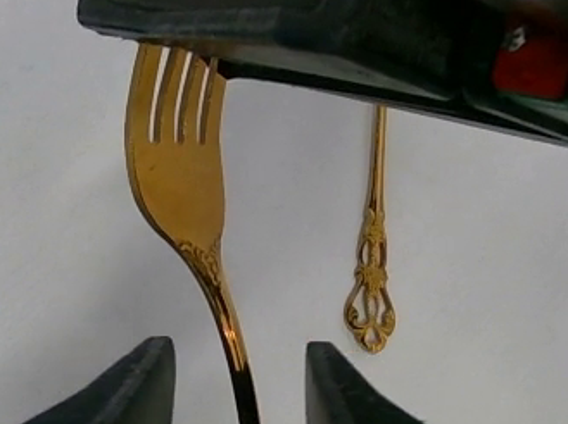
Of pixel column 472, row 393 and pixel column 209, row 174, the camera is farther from pixel column 472, row 393.
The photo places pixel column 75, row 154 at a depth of 259 millimeters.
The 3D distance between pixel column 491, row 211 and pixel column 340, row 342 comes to 111 millimeters.
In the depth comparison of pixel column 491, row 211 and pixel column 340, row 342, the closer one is pixel column 340, row 342.
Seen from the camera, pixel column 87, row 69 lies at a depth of 269 millimeters.
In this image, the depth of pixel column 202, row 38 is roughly 87 millimeters.
